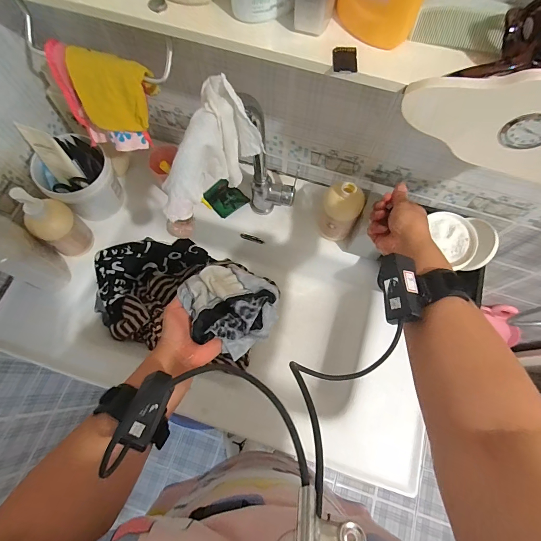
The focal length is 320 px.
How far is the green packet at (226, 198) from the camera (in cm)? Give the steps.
Edge pixels: (213, 185), (236, 210)
Real size ≈ 7.3 cm
Size in pixels = √((236 − 213)² + (210 − 185)²) = 34 px
Distance from the camera = focal length × real size / size in pixels = 320 × 7.3 / 34 = 68.7 cm
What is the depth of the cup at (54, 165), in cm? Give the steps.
Edge pixels: (14, 124), (123, 192)
Real size ≈ 23.4 cm
Size in pixels = √((123 − 14)² + (192 − 124)²) = 128 px
Distance from the camera = focal length × real size / size in pixels = 320 × 23.4 / 128 = 58.5 cm
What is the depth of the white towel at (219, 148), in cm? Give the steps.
Edge pixels: (225, 75), (168, 220)
Real size ≈ 19.3 cm
Size in pixels = √((225 − 168)² + (220 − 75)²) = 156 px
Distance from the camera = focal length × real size / size in pixels = 320 × 19.3 / 156 = 39.6 cm
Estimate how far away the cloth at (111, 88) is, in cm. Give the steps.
Edge pixels: (73, 88), (157, 89)
Real size ≈ 11.1 cm
Size in pixels = √((157 − 73)² + (89 − 88)²) = 84 px
Distance from the camera = focal length × real size / size in pixels = 320 × 11.1 / 84 = 42.3 cm
